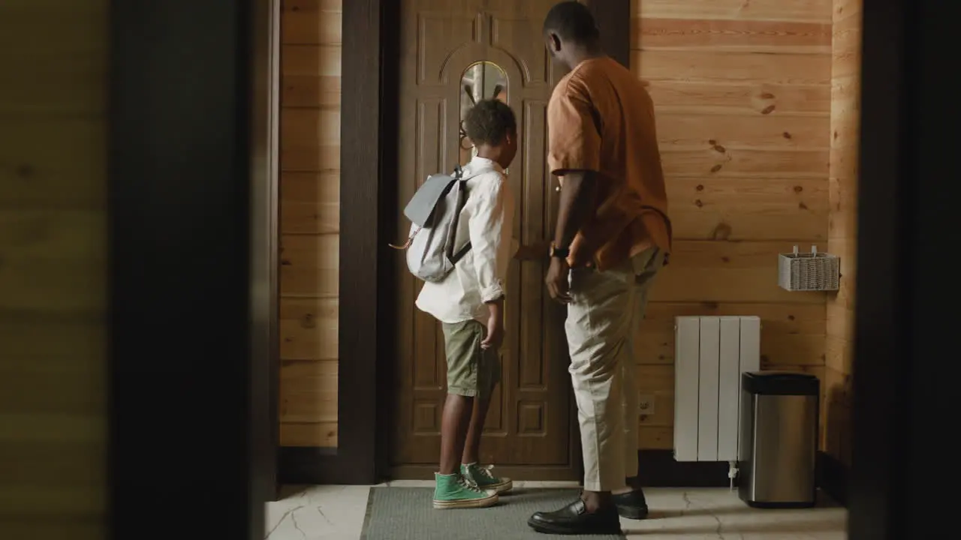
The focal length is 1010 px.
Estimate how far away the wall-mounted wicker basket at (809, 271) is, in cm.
362.7
